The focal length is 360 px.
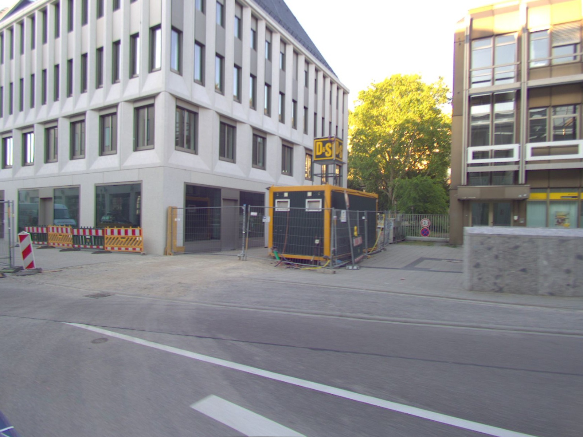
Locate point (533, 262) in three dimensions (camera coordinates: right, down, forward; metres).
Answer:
(4.92, 0.87, 7.82)

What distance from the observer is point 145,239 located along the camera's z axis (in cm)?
1483

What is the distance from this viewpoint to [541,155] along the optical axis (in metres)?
19.4

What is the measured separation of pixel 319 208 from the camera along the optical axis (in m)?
13.0

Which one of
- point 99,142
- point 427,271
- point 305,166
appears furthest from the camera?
point 305,166

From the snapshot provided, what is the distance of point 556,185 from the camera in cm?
1905

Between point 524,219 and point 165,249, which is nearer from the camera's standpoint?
point 165,249

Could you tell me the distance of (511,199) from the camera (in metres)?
19.9

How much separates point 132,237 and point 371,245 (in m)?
10.3

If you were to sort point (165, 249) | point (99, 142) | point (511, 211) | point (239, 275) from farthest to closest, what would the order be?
1. point (511, 211)
2. point (99, 142)
3. point (165, 249)
4. point (239, 275)

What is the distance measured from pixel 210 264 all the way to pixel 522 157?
16.1 m

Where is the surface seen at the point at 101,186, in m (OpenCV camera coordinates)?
(-8.92, -1.45, 16.41)

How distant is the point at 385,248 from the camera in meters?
18.9

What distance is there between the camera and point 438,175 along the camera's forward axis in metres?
51.8

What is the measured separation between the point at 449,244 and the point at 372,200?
870cm

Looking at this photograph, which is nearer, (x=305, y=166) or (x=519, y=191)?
(x=519, y=191)

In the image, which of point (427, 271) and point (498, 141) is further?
point (498, 141)

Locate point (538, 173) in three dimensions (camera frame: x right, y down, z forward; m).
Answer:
(12.43, -2.22, 19.38)

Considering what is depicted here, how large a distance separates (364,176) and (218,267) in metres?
46.3

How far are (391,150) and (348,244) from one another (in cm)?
5065

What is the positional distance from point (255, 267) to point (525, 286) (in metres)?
7.21

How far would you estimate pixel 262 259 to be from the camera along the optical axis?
46.0 feet

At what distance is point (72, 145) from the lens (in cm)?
1811
